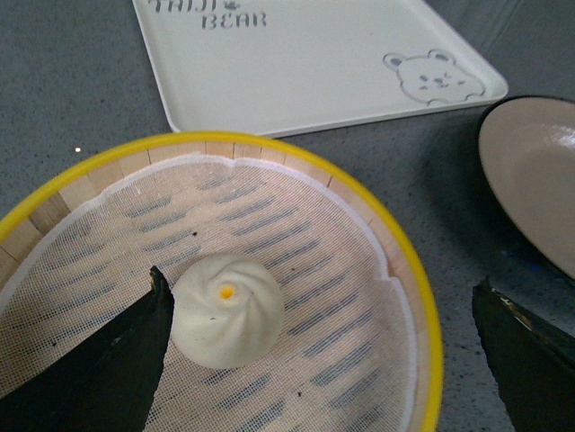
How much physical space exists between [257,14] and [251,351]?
411 millimetres

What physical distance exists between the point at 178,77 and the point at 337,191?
21.4 cm

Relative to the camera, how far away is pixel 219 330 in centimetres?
16.5

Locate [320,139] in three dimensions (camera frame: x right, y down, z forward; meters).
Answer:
(0.030, -0.074, 0.323)

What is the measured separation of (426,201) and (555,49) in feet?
1.351

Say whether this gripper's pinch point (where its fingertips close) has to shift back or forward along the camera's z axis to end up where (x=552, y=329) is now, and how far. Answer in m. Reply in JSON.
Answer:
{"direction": "back", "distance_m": 0.023}

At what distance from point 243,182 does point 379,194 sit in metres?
0.120

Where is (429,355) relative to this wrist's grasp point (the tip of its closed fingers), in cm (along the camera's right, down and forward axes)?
(5.9, 4.3, 6.8)

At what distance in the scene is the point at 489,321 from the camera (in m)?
0.092

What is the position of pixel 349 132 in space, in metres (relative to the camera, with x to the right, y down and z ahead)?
(0.059, -0.083, 0.334)

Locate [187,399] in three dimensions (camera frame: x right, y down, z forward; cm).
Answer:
(-4.8, 8.5, 17.1)

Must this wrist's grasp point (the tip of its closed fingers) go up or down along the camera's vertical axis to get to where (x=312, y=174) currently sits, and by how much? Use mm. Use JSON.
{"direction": "up", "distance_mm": 51}

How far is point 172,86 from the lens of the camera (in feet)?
1.090

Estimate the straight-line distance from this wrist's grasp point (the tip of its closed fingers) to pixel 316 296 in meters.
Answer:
0.112

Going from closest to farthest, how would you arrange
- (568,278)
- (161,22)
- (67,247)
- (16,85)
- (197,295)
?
(197,295) < (67,247) < (568,278) < (16,85) < (161,22)

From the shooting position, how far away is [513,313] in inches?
3.32

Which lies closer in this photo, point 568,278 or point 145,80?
point 568,278

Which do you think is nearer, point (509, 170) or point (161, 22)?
point (509, 170)

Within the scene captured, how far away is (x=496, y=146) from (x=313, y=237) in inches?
7.65

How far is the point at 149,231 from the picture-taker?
8.44 inches

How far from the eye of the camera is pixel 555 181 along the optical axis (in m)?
0.322

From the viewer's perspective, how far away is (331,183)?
22.6 centimetres

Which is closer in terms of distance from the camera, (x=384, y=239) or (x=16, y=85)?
(x=384, y=239)

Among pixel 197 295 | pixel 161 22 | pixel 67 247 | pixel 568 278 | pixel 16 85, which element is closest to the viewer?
pixel 197 295

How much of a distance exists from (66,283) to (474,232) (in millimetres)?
288

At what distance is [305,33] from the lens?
42.9cm

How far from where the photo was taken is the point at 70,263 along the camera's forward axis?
193 millimetres
